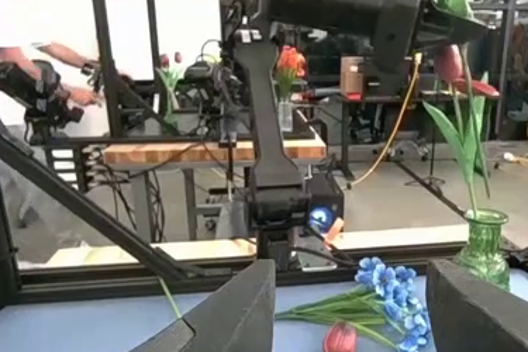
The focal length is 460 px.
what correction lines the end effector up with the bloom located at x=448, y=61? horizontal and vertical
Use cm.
Correction is 11.6 centimeters right and 3.0 centimeters up.
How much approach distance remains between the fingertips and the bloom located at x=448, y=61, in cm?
About 37.2 centimeters.
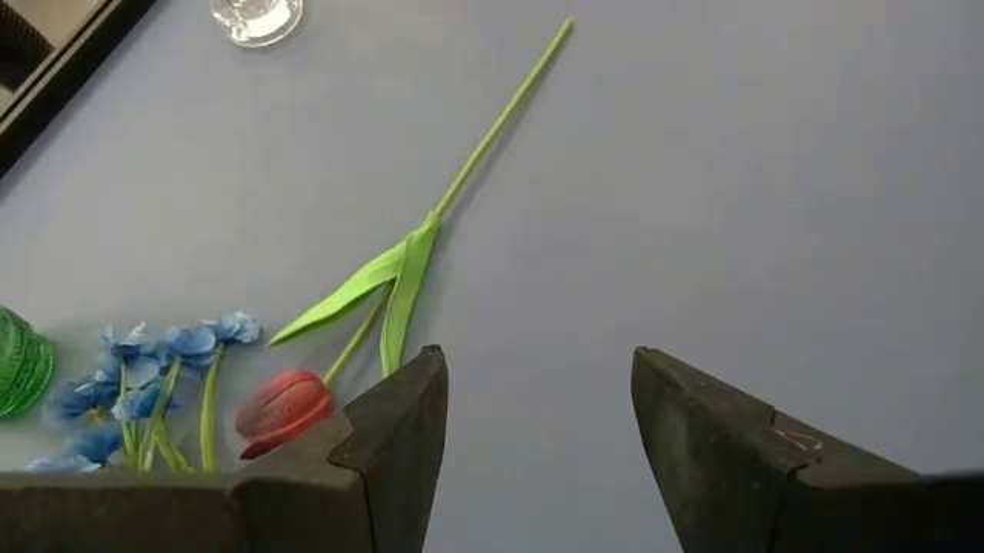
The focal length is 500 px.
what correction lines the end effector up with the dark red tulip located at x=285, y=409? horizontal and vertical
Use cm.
Correction is 11.1 centimeters left and 8.2 centimeters down.
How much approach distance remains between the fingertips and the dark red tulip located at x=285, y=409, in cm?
About 10.4 centimeters.
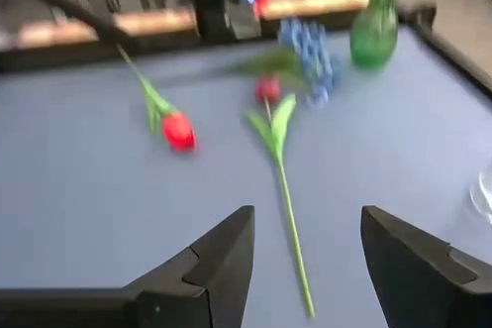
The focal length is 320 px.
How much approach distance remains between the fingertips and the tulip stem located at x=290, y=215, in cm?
About 19.7 centimeters.
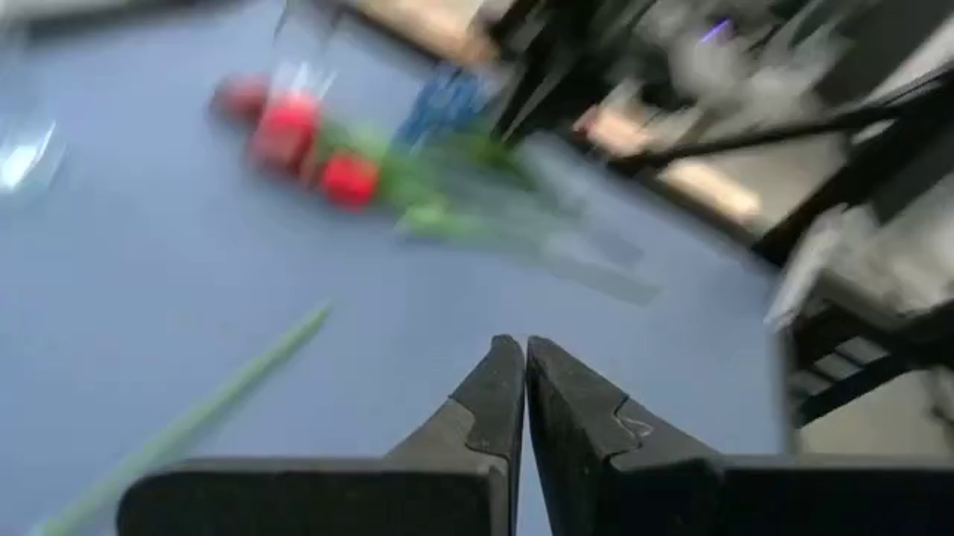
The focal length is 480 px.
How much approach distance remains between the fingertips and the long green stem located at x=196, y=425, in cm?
About 11.0 centimeters.
